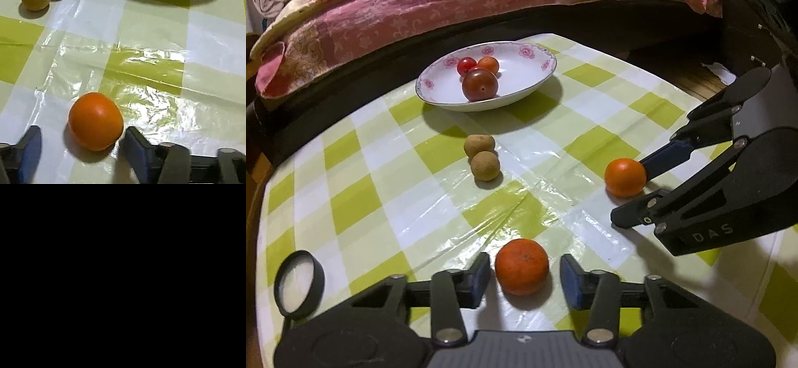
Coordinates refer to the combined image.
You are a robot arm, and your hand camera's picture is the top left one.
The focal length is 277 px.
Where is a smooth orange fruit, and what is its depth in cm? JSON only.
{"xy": [95, 120], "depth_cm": 13.4}
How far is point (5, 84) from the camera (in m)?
0.187
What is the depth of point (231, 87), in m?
0.187
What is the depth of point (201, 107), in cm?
18.0
